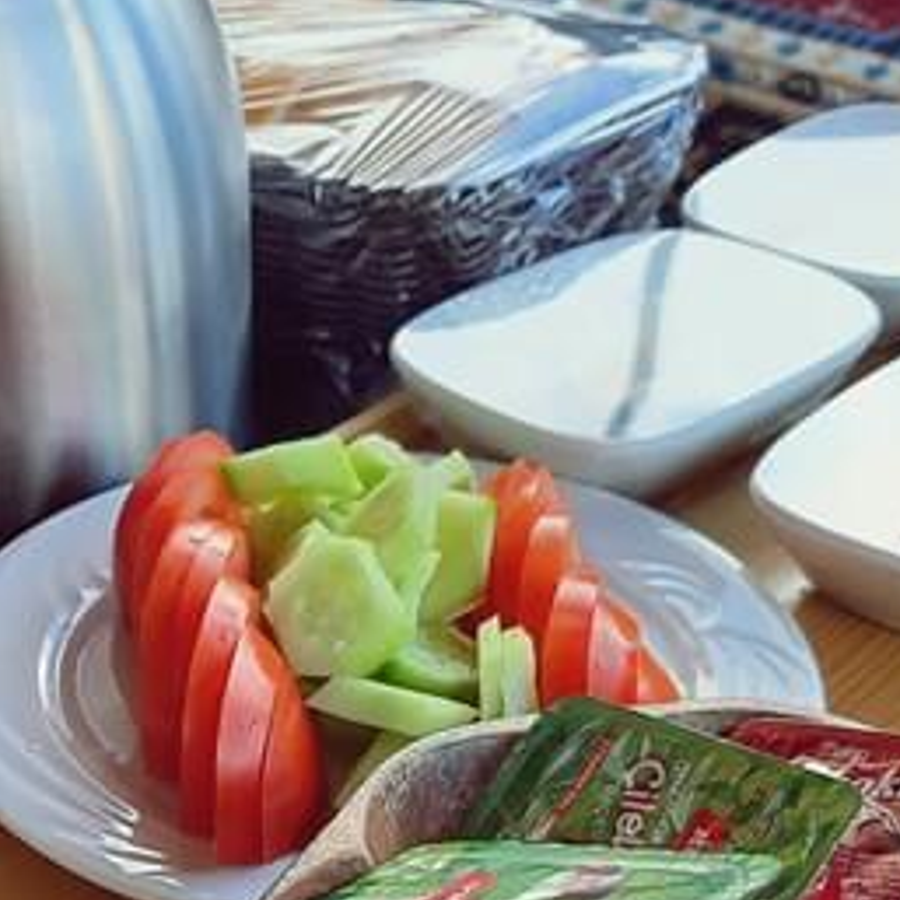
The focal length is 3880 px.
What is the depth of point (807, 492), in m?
0.782
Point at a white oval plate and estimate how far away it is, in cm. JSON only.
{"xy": [78, 705], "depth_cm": 71.5}
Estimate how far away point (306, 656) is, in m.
0.687
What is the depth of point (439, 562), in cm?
71.6
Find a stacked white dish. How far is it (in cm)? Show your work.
Pixel: (635, 355)
Opposite edges: (404, 379), (877, 327)
Apparent size = √((877 − 404)² + (379 − 327)²) = 476 px
Real size ≈ 10.1 cm
Distance from the camera = focal length × real size ÷ apparent size = 3880 × 10.1 ÷ 476 = 82.3 cm
